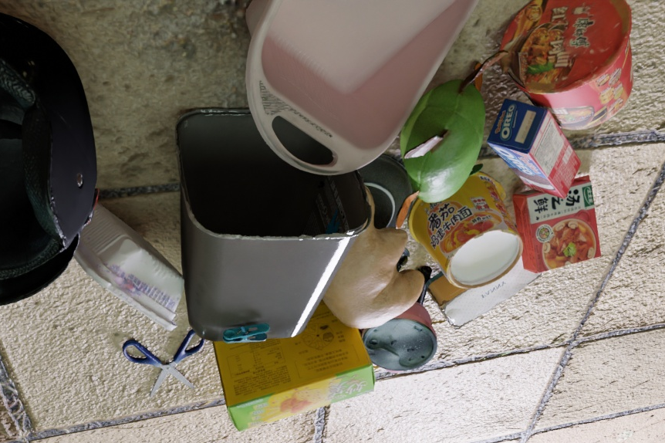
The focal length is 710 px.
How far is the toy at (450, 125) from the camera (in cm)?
81.5
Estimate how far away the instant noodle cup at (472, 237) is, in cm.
97.2
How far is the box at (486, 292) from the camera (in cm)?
108.0
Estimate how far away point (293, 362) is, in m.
0.994
